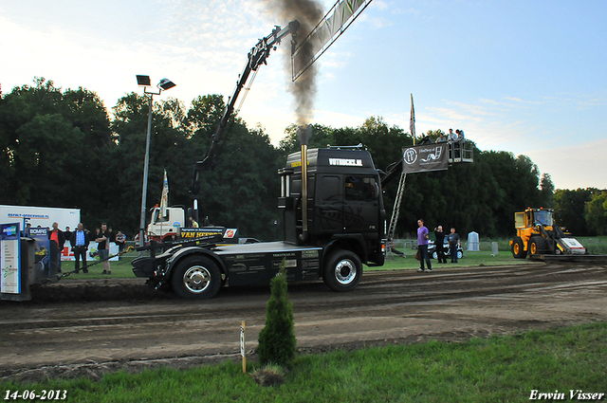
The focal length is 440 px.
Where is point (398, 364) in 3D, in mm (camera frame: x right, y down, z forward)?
(1037, 1774, 4820)

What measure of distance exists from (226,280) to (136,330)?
2986mm

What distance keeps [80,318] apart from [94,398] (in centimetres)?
396

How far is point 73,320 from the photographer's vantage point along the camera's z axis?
7.24 metres

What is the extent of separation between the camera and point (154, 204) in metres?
47.8

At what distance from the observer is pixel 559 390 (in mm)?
4129

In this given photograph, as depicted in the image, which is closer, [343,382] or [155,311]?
[343,382]

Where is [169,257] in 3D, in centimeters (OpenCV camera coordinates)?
(-288, 120, 951)

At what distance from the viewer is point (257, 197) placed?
5494 cm

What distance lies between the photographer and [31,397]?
4.02 meters

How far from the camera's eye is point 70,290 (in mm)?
10047

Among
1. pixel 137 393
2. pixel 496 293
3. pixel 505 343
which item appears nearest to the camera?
pixel 137 393

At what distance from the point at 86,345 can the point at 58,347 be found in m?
0.34

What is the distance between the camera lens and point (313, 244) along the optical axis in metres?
10.3

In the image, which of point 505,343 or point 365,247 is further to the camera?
point 365,247

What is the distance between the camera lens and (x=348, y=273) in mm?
10438

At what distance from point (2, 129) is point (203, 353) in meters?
46.8

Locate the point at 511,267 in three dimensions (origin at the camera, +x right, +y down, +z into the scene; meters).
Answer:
(7.94, 2.53, 16.91)

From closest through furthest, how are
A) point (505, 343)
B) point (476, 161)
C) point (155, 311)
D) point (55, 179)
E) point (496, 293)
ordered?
point (505, 343)
point (155, 311)
point (496, 293)
point (55, 179)
point (476, 161)

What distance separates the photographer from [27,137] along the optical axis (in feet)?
140

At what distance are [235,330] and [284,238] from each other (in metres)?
4.86

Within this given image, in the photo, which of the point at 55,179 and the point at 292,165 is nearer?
the point at 292,165

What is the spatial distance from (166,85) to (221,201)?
1100 inches
